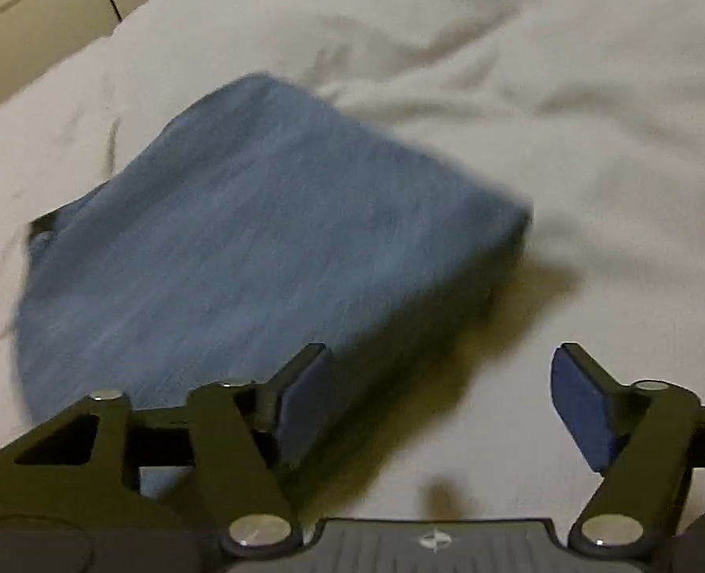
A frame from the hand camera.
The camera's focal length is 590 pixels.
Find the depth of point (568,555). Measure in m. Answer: 0.054 m.
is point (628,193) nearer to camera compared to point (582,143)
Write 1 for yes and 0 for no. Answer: 1
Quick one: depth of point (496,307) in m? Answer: 0.223 m.
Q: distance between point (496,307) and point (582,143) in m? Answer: 0.109 m.
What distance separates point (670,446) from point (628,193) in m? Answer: 0.188 m.
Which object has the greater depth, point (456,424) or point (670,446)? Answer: Point (456,424).
